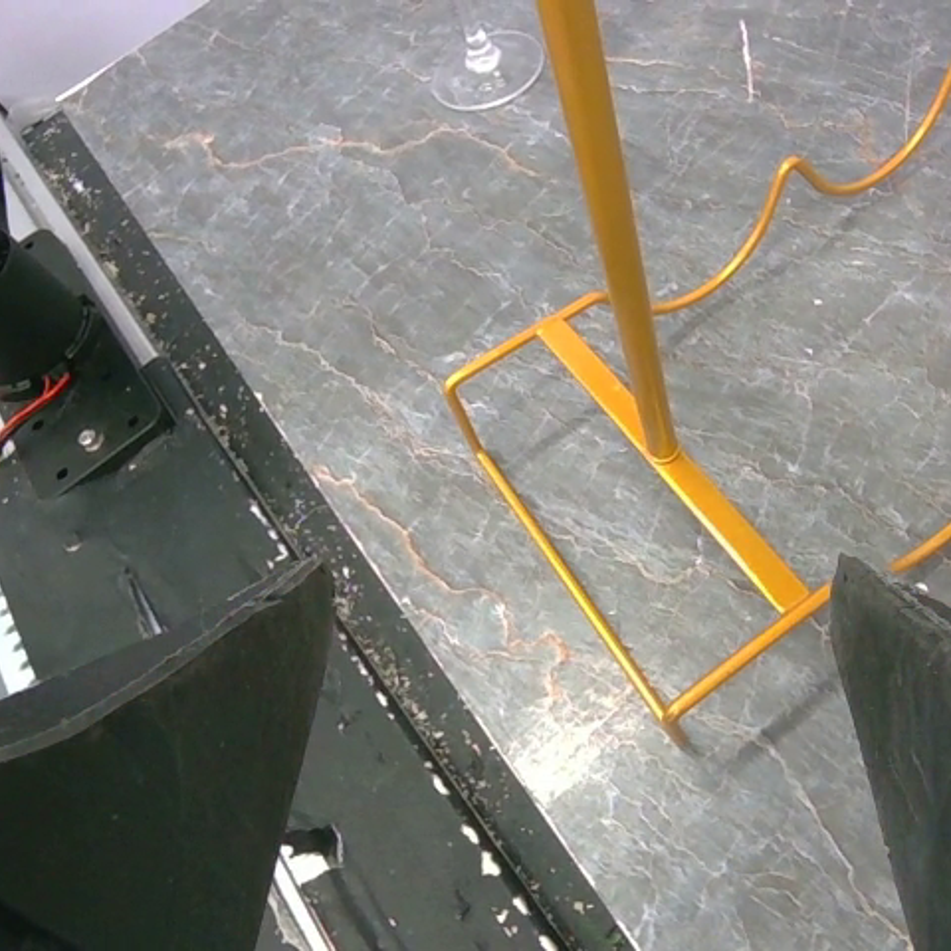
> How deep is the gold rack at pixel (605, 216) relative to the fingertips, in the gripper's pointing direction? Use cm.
Roughly 8.4 centimeters.
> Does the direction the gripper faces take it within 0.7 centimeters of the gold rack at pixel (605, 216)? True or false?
False
